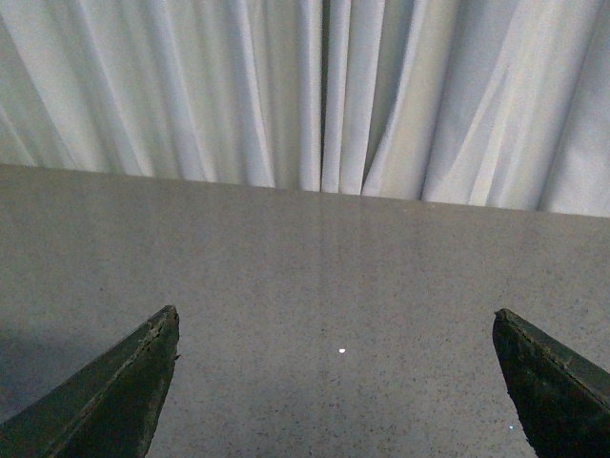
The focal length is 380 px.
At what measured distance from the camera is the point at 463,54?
1.621 ft

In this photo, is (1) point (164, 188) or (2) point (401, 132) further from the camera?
(1) point (164, 188)

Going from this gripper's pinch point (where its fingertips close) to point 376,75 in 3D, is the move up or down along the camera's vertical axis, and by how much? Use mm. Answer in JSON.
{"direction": "up", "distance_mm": 250}

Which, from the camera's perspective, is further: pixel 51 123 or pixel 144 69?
pixel 51 123

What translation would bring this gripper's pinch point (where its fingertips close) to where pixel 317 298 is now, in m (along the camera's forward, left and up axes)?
(0.346, -0.007, -0.053)

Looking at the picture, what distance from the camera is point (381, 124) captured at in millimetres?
587

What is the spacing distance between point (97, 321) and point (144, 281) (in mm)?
75

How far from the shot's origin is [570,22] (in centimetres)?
46.7

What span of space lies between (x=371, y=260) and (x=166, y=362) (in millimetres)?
433

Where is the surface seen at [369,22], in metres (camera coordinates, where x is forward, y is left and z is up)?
(0.494, -0.084, 0.277)

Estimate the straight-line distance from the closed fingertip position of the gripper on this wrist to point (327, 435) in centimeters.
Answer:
24.8

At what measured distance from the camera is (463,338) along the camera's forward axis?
388 mm

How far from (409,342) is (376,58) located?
14.72 inches

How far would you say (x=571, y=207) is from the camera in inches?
22.59

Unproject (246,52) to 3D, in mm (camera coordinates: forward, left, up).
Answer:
(579, 90, 277)

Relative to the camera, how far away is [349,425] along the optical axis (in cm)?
31.2

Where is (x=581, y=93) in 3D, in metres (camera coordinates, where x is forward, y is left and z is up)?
(0.497, -0.366, 0.186)

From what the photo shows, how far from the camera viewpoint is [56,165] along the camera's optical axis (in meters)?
0.821

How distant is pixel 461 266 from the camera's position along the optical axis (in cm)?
48.7

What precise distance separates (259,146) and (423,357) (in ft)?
1.500

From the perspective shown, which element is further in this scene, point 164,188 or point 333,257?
point 164,188

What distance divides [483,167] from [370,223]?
189mm

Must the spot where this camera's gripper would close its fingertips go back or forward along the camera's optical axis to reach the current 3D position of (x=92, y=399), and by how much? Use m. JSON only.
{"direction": "back", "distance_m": 0.035}

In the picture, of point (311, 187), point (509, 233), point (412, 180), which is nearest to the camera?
point (509, 233)

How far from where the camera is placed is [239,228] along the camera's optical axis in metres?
0.588

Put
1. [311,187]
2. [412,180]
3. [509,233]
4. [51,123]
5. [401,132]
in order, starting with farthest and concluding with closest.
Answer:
1. [51,123]
2. [311,187]
3. [412,180]
4. [401,132]
5. [509,233]

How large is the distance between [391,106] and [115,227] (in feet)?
1.525
